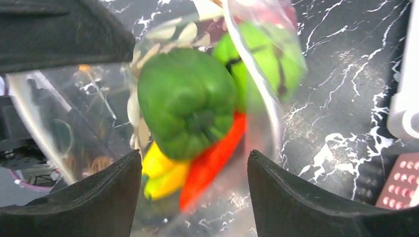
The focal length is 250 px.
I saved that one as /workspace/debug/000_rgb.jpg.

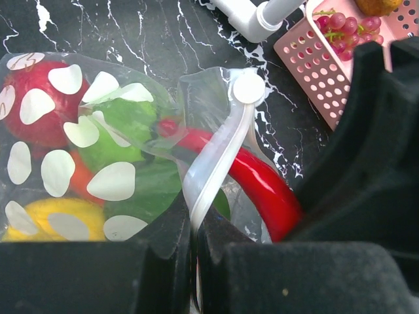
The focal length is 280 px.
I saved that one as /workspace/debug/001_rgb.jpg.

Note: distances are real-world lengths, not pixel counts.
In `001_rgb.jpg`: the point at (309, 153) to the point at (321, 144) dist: 2.4 centimetres.
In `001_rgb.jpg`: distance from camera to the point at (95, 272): 3.1 centimetres.
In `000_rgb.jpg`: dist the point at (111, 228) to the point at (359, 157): 31.5 centimetres.
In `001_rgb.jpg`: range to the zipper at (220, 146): 11.8 centimetres.
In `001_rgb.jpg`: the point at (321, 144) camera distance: 39.4 centimetres.
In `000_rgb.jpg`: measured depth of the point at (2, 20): 9.3 centimetres.
